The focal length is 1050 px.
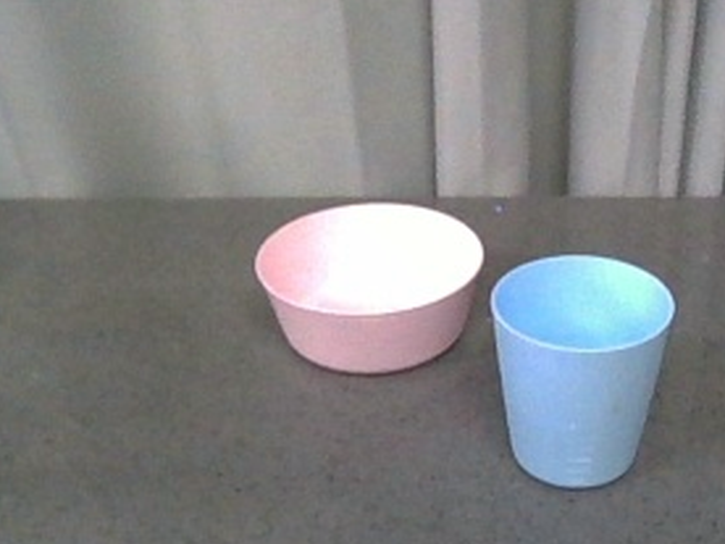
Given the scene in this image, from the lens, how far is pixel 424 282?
0.60 m

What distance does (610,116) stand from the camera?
0.69 meters

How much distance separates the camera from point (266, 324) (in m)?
0.60

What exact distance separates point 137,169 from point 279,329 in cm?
24.4

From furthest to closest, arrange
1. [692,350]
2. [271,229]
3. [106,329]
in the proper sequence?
1. [271,229]
2. [106,329]
3. [692,350]

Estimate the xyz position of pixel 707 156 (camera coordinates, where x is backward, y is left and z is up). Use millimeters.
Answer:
(-697, -234, 79)

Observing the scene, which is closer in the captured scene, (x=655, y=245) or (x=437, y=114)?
(x=655, y=245)

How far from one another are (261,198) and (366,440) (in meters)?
0.29

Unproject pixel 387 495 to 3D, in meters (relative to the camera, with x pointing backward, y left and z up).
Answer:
(-0.460, -0.011, -0.099)

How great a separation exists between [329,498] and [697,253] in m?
0.31

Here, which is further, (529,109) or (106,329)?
(529,109)

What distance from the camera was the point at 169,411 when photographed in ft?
1.73

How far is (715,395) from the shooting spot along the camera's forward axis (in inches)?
19.96

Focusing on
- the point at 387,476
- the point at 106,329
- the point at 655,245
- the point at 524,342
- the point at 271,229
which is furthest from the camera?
the point at 271,229

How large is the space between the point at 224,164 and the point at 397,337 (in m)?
0.28

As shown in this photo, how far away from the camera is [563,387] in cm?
42.2

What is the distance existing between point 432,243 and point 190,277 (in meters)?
0.15

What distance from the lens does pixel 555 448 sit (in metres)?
0.44

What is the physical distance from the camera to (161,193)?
78.5cm

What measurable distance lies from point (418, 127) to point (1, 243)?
28.4 cm

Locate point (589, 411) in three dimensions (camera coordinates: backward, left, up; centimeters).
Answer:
(-42.7, -9.5, -5.8)

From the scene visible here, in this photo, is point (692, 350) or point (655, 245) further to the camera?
point (655, 245)

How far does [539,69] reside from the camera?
27.54 inches
